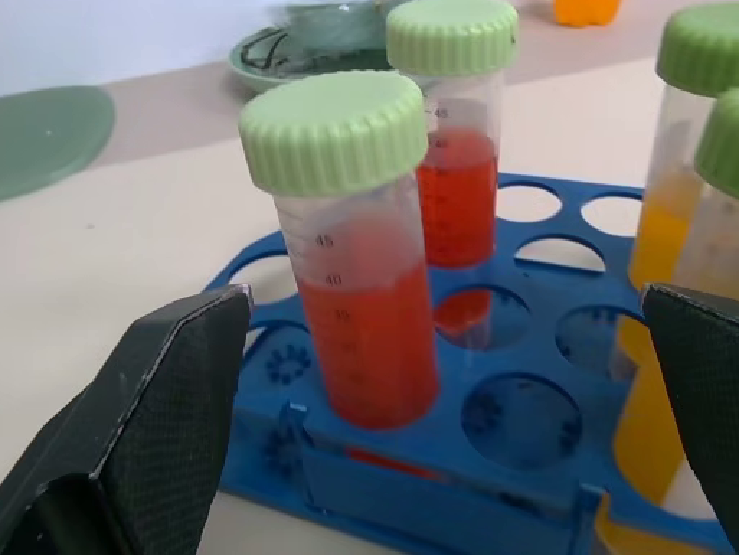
From the camera's point of view, is the surface at <88, 487> more than 3 centimetres away?
Options: No | Yes

Yes

How far into the scene is the surface at <725, 62>, counting from the camera?
Options: 27.1 centimetres | 7.4 centimetres | 11.4 centimetres | 17.6 centimetres

11.4 centimetres

What depth does the camera see the surface at <342, 251> at?
Options: 20.6 centimetres | 38.3 centimetres | 11.1 centimetres

11.1 centimetres

quick q: the surface at <538, 376> farther from cam than the surface at <350, 30>?
Options: Yes | No

No

For this image, determine the depth of the surface at <414, 515>.
Options: 14.6 centimetres | 52.1 centimetres | 22.3 centimetres | 34.1 centimetres

14.6 centimetres

Need depth of the surface at <337, 208> from the camera.
Options: 6.2 centimetres | 10.4 centimetres

10.4 centimetres

